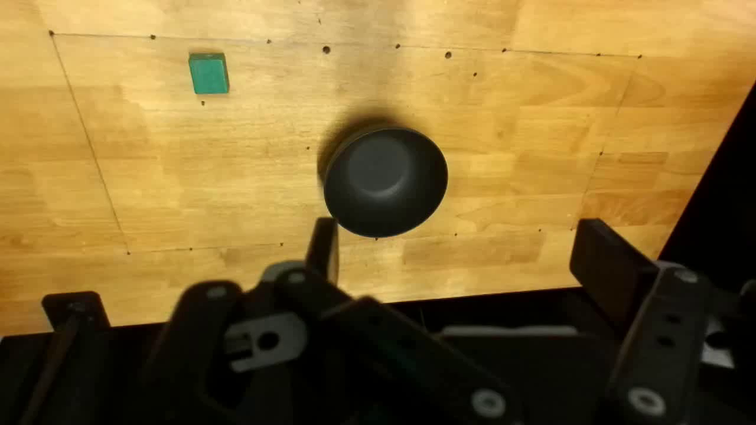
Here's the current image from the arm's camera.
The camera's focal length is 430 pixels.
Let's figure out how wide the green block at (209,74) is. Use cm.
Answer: Probably around 4 centimeters.
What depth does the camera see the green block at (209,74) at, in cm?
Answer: It's about 43 centimeters away.
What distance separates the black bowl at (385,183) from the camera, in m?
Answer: Roughly 0.54 meters from the viewpoint.
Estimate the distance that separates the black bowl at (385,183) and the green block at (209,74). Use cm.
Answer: My estimate is 23 centimeters.
